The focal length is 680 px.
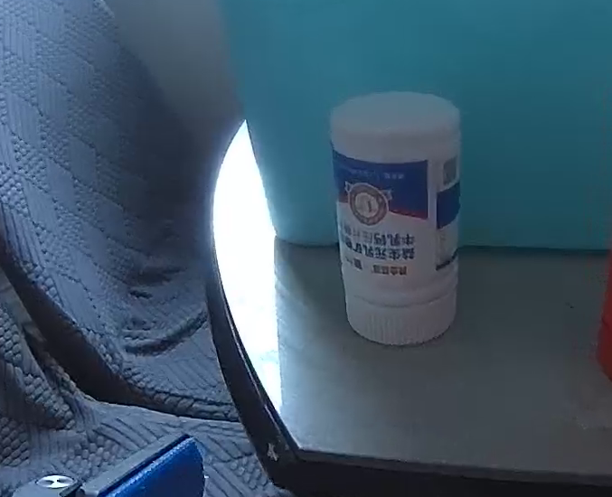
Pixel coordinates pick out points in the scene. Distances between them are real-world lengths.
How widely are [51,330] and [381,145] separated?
0.600m

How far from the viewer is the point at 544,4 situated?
25.2cm

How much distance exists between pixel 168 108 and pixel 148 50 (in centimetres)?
14.4

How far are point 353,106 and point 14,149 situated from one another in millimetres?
619

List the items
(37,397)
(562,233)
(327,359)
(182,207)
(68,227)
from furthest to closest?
(182,207), (68,227), (37,397), (562,233), (327,359)

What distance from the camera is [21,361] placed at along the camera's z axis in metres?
0.686

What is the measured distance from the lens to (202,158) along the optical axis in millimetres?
1130

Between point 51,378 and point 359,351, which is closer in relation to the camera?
point 359,351

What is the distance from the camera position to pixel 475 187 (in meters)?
0.311

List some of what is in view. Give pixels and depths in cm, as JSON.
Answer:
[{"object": "teal bin", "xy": [524, 60], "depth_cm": 26.9}, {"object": "white bottle", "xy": [400, 215], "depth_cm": 24.7}]

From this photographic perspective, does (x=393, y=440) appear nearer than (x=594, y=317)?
Yes

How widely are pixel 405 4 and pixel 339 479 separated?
188 mm

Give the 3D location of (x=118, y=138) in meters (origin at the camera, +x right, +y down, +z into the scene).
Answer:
(-0.270, -0.156, 0.941)

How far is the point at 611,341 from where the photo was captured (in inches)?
9.33

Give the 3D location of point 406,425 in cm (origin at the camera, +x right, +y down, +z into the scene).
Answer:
(3.5, 6.4, 23.8)

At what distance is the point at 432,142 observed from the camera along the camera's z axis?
23.6 cm

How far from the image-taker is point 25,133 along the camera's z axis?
778 millimetres

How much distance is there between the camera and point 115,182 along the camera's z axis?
0.928 metres
